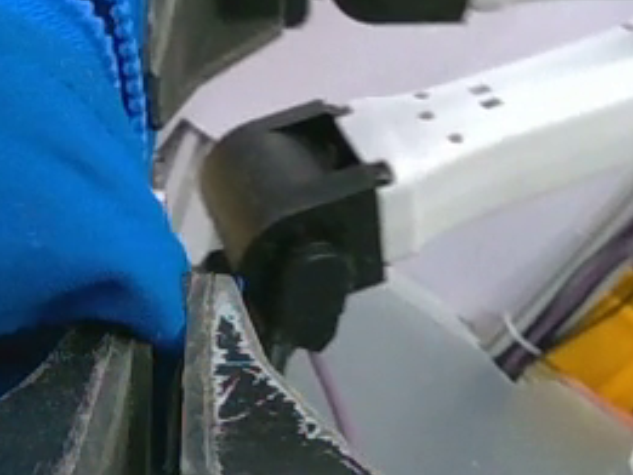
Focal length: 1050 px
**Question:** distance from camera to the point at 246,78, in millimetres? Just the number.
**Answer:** 758

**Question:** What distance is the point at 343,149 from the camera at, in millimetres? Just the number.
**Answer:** 466

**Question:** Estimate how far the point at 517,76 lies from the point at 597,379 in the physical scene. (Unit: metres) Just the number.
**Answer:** 0.439

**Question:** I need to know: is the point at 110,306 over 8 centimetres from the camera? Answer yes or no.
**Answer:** yes

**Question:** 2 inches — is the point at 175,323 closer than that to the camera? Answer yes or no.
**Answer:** no

